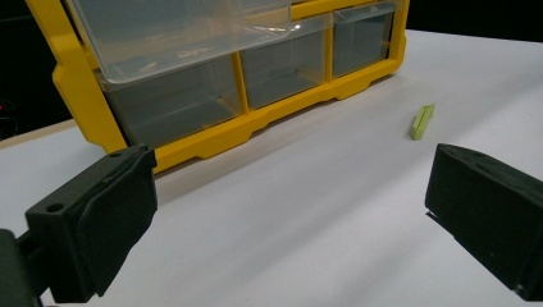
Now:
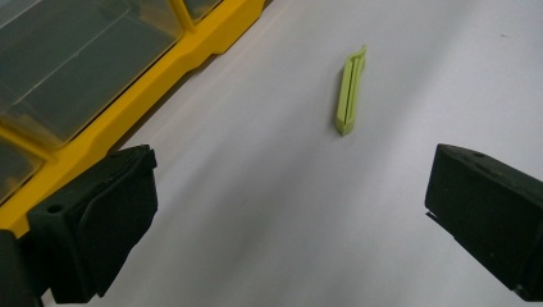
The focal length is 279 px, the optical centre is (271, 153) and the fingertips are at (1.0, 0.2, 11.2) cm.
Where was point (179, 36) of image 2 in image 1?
[321, 83]
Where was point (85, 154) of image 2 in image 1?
[261, 116]
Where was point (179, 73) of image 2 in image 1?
[316, 100]
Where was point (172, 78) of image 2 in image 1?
[311, 101]
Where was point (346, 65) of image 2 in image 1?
[420, 110]
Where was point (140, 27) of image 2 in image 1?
[296, 77]
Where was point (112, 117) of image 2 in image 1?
[278, 106]
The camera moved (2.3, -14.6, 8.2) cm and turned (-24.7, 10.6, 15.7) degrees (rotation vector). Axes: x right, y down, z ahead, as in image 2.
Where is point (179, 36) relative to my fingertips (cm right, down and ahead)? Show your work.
In image 1: (321, 83)
Lens distortion: small
Without the rotation = (321, 83) rotated by (24.7, -10.6, -15.7) degrees = (230, -75)
Parallax in y = -75 − 36 = -111 px
Pixels from centre = -75 − 153 = -228 px
Depth = (focal length × move down − pixels from centre × move ahead) / parallax = (279 × (-14.6) − (-228) × 8.2) / (-111) = (-4073.4 − (-1869.6)) / (-111) = -2203.8 / (-111) = 19.9 cm
Right of the camera = (x − centre x) × depth / focal length = (179 − 271) × 19.9 / 279 = -6.6 cm
Down from the camera = (y − centre y) × depth / focal length = (36 − 153) × 19.9 / 279 = -8.3 cm
Offset = (right, down, depth) − fingertips = (-6.6, -8.3, 19.9) − (1.0, 0.2, 11.2) = (-7.6, -8.5, 8.7) cm
Between the fingers? no
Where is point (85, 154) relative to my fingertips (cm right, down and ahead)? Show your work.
In image 1: (261, 116)
Lens distortion: small
Without the rotation = (261, 116) rotated by (24.7, -10.6, -15.7) degrees = (171, -12)
Parallax in y = -12 − 154 = -166 px
Pixels from centre = -12 − 153 = -165 px
Depth = (focal length × move down − pixels from centre × move ahead) / parallax = (279 × (-14.6) − (-165) × 8.2) / (-166) = (-4073.4 − (-1353)) / (-166) = -2720.4 / (-166) = 16.4 cm
Right of the camera ≈ -11.1 cm
Down from the camera ≈ 0.0 cm
Offset = (right, down, depth) − fingertips = (-11.1, 0.0, 16.4) − (1.0, 0.2, 11.2) = (-12.1, -0.2, 5.2) cm
Between the fingers? no
